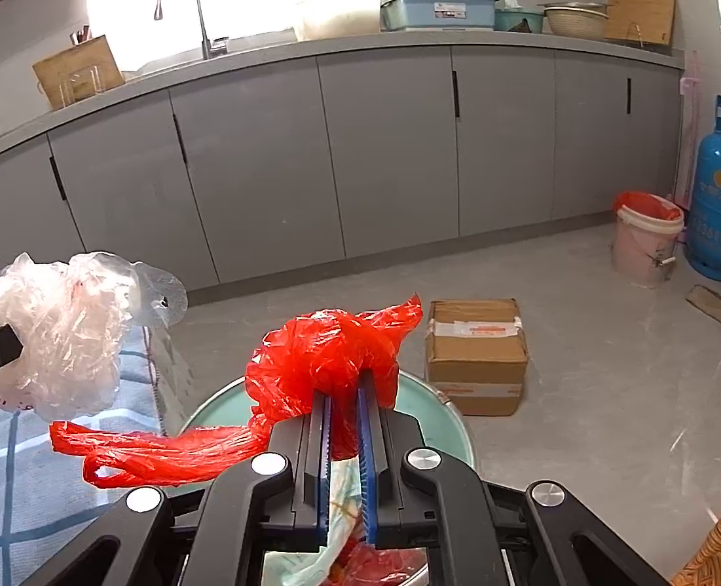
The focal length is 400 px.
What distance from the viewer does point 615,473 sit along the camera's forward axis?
2.133 feet

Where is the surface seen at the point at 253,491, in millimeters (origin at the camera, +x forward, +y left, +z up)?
(68, 20, -38)

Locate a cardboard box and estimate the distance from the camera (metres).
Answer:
(474,352), 0.783 metres

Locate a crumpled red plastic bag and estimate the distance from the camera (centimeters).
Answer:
[330, 358], 10.5 centimeters

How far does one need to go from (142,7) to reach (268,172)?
987 mm

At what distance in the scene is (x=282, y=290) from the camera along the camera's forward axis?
4.417 ft

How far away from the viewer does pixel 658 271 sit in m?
1.08

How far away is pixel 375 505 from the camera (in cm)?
7.0

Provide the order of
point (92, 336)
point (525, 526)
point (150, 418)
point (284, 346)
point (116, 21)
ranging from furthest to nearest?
point (116, 21) → point (150, 418) → point (92, 336) → point (284, 346) → point (525, 526)

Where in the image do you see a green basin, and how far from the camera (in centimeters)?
(448,417), 27.5 centimeters

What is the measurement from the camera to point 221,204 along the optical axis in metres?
1.13

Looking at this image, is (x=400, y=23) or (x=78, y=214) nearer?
(x=78, y=214)

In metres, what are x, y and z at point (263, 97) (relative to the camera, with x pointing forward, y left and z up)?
(0.997, 0.261, 0.537)

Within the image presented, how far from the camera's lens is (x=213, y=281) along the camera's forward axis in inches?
49.68

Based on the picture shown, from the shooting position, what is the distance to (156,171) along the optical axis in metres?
1.03

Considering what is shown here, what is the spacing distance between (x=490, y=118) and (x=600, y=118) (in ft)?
1.67

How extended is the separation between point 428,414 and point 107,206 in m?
1.17

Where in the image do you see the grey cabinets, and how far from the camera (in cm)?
(343, 155), 113.8 cm

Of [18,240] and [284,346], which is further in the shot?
[18,240]

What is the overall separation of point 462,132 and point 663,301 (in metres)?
0.87

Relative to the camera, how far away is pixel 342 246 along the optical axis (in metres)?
1.30

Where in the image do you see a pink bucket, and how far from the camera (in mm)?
[647, 240], 1037 mm
